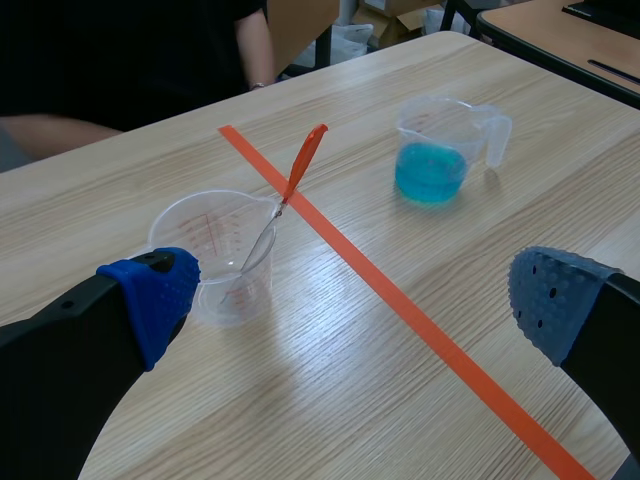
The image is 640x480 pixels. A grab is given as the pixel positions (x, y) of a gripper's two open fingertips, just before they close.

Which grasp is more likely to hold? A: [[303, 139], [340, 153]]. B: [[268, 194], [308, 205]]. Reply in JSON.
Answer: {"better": "A", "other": "off_balance"}

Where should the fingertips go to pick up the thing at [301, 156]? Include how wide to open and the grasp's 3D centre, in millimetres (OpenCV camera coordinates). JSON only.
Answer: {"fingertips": [[294, 155], [313, 165]], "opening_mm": 29, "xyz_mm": [-22, -104, 468]}

